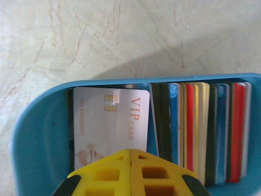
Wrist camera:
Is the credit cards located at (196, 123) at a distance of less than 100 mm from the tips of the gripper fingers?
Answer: yes
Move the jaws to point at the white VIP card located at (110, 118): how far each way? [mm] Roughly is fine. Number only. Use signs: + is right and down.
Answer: [-14, -10]
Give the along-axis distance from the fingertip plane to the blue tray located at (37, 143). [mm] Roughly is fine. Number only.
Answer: 14
